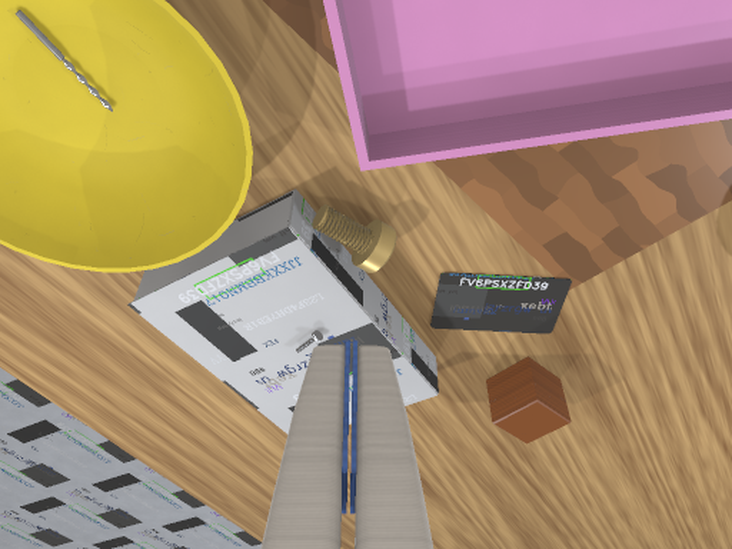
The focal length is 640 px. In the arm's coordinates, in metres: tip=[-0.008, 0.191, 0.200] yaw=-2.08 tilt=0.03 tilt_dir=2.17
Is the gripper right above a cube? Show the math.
Cube: pixel (528, 401)
Going straight down, the gripper lands at: (364, 6)
Offset right in the picture ≈ 0.121 m
Offset up in the picture ≈ -0.256 m
Picture right, in the arm's axes = (cos(yaw), sin(yaw)) = (cos(-2.08), sin(-2.08)) = (-0.487, -0.873)
Picture up, in the arm's axes = (-sin(yaw), cos(yaw)) = (0.873, -0.487)
Move = offset right × picture right + offset up × picture up = 0.121 × (-0.487, -0.873) + (-0.256) × (0.873, -0.487) = (-0.282, 0.019) m
New position = tip + move = (-0.008, 0.191) + (-0.282, 0.019) = (-0.290, 0.210) m
Distance to move = √((-0.282)² + 0.019²) = 0.283 m
Lined up (within 0.02 m)? 0.283 ≥ 0.02, so no
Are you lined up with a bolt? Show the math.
Bolt: pixel (362, 240)
Going straight down, the gripper lands at: (364, 6)
Offset right in the picture ≈ 0.002 m
Offset up in the picture ≈ -0.127 m
Picture right, in the arm's axes = (cos(yaw), sin(yaw)) = (cos(-2.08), sin(-2.08)) = (-0.487, -0.873)
Picture up, in the arm's axes = (-sin(yaw), cos(yaw)) = (0.873, -0.487)
Move = offset right × picture right + offset up × picture up = 0.002 × (-0.487, -0.873) + (-0.127) × (0.873, -0.487) = (-0.112, 0.060) m
New position = tip + move = (-0.008, 0.191) + (-0.112, 0.060) = (-0.120, 0.251) m
Distance to move = √((-0.112)² + 0.060²) = 0.127 m
Lined up (within 0.02 m)? 0.127 ≥ 0.02, so no
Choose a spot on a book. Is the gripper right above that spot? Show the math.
Book: pixel (278, 309)
Going straight down, the gripper lands at: (364, 6)
Offset right in the picture ≈ -0.048 m
Offset up in the picture ≈ -0.172 m
Picture right, in the arm's axes = (cos(yaw), sin(yaw)) = (cos(-2.08), sin(-2.08)) = (-0.487, -0.873)
Picture up, in the arm's axes = (-sin(yaw), cos(yaw)) = (0.873, -0.487)
Move = offset right × picture right + offset up × picture up = -0.048 × (-0.487, -0.873) + (-0.172) × (0.873, -0.487) = (-0.127, 0.126) m
New position = tip + move = (-0.008, 0.191) + (-0.127, 0.126) = (-0.135, 0.317) m
Distance to move = √((-0.127)² + 0.126²) = 0.179 m
Lined up (within 0.02 m)? 0.179 ≥ 0.02, so no
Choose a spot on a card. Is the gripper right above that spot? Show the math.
Card: pixel (498, 302)
Going straight down, the gripper lands at: (364, 6)
Offset right in the picture ≈ 0.094 m
Offset up in the picture ≈ -0.195 m
Picture right, in the arm's axes = (cos(yaw), sin(yaw)) = (cos(-2.08), sin(-2.08)) = (-0.487, -0.873)
Picture up, in the arm's axes = (-sin(yaw), cos(yaw)) = (0.873, -0.487)
Move = offset right × picture right + offset up × picture up = 0.094 × (-0.487, -0.873) + (-0.195) × (0.873, -0.487) = (-0.216, 0.013) m
New position = tip + move = (-0.008, 0.191) + (-0.216, 0.013) = (-0.224, 0.204) m
Distance to move = √((-0.216)² + 0.013²) = 0.216 m
Lined up (within 0.02 m)? 0.216 ≥ 0.02, so no
